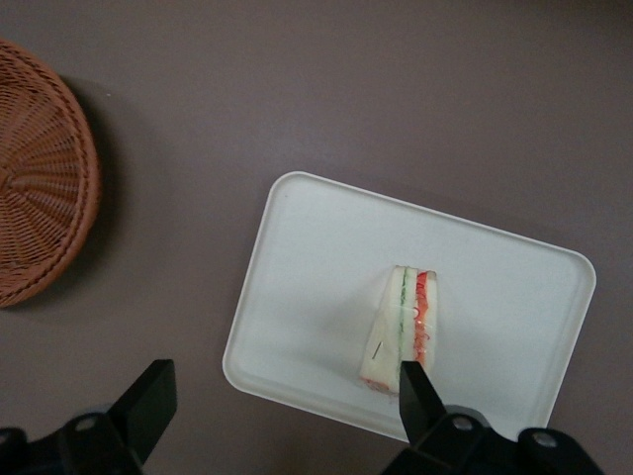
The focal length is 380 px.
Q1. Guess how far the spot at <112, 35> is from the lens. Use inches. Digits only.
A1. 17.5

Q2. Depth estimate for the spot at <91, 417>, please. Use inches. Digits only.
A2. 4.2

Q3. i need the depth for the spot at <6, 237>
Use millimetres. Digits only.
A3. 452

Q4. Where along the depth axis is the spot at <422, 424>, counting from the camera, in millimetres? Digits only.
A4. 116

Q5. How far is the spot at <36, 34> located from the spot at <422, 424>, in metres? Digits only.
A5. 0.578

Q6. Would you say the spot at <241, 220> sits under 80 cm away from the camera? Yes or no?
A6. yes

